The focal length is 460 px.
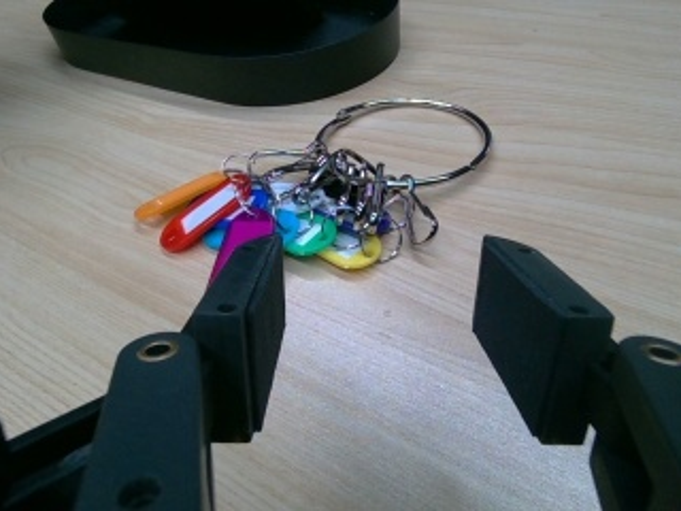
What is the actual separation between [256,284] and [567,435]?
0.059 meters

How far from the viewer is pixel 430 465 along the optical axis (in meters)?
0.127

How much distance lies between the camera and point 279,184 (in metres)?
0.212

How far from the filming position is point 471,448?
0.424ft

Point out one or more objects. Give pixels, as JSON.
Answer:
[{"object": "key ring", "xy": [320, 209]}]

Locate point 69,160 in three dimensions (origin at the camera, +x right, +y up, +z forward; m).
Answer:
(-0.152, 0.053, 0.258)

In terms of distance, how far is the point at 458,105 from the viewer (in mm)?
255

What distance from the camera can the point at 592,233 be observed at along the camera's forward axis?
17.9 centimetres

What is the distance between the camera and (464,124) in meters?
0.241

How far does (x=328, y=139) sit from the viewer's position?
0.804 ft

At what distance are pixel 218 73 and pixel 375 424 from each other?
0.221 meters

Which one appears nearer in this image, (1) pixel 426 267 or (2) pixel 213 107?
(1) pixel 426 267

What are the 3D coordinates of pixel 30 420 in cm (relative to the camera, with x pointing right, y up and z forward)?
(-10.0, -5.3, 14.9)

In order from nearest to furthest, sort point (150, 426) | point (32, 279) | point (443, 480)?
1. point (150, 426)
2. point (443, 480)
3. point (32, 279)

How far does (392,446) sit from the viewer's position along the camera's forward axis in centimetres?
13.2

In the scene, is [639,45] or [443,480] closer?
[443,480]

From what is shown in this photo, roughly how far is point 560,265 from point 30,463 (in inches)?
6.54

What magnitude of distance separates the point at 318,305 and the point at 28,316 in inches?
4.54
